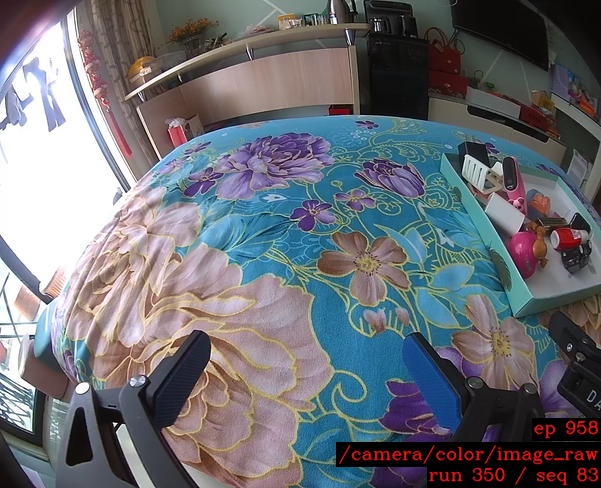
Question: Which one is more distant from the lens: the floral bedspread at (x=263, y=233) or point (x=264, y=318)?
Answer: the floral bedspread at (x=263, y=233)

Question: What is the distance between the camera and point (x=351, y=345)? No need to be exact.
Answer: 0.15 meters

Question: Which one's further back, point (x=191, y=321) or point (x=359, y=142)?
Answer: point (x=359, y=142)

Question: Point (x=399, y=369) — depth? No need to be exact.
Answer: 0.13 meters

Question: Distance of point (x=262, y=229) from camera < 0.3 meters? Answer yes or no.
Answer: yes

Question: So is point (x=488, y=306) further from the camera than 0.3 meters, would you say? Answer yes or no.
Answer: no

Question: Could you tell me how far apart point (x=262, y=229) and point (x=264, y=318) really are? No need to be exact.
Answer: 0.10 meters

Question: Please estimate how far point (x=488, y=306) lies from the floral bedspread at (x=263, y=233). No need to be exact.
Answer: 0.22 meters

